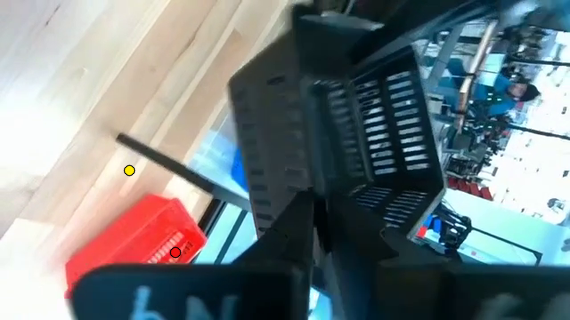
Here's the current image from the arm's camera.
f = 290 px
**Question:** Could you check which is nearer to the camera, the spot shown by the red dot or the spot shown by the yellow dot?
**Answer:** the spot shown by the yellow dot

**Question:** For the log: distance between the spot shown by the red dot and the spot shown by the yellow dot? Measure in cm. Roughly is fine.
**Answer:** 15 centimeters

